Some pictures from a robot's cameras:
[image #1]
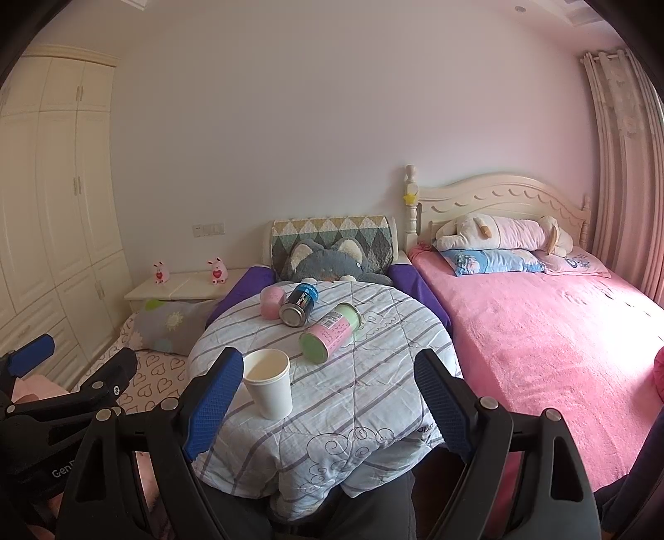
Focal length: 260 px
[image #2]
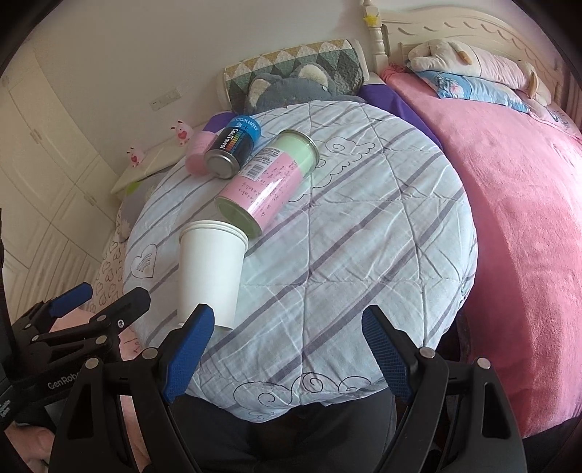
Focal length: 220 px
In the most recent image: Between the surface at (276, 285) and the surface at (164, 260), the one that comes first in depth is the surface at (276, 285).
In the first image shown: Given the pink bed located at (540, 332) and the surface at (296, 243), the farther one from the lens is the surface at (296, 243).
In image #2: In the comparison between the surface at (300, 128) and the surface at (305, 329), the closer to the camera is the surface at (305, 329).
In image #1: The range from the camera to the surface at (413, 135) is 1.3 meters.
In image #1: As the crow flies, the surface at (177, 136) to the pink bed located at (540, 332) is 2.2 meters.
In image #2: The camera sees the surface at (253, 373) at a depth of 0.2 meters.
